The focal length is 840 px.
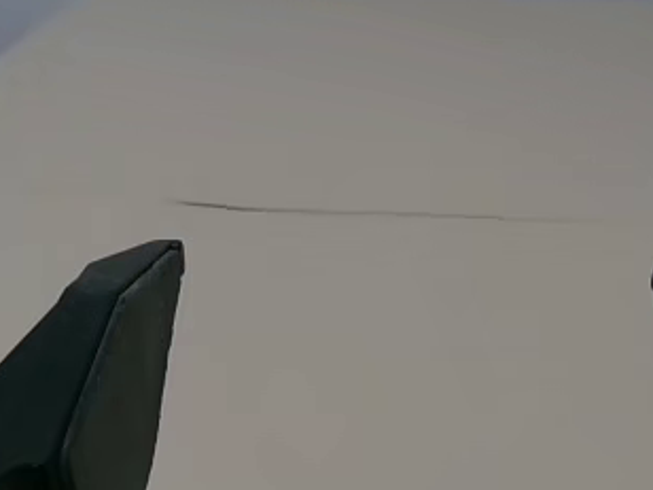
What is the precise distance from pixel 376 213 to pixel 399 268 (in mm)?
58

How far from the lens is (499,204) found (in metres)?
0.431

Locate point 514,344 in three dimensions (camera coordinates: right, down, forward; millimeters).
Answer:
(72, 38, 319)

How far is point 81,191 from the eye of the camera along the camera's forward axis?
17.63 inches

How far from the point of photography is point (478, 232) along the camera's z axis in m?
0.404

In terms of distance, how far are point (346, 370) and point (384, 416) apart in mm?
29

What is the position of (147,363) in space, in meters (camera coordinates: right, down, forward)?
(-0.023, 0.015, 0.108)

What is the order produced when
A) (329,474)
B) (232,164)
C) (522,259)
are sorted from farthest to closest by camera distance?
(232,164)
(522,259)
(329,474)

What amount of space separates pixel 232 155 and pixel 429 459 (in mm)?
272

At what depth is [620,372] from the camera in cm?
30.2

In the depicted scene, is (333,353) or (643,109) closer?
(333,353)

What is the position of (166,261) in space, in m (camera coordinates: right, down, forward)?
(-0.022, 0.002, 0.116)

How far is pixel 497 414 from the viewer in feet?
0.926

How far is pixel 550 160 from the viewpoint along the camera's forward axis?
0.483 metres

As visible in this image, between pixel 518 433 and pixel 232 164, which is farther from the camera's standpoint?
pixel 232 164

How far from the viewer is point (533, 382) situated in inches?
11.70

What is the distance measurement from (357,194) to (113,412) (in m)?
0.354

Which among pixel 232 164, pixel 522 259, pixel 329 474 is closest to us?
pixel 329 474

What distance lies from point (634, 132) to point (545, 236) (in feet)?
0.552

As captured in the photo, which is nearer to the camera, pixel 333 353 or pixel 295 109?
pixel 333 353

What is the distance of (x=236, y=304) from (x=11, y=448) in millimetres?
269

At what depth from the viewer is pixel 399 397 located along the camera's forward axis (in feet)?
0.956

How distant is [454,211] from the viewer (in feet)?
1.391
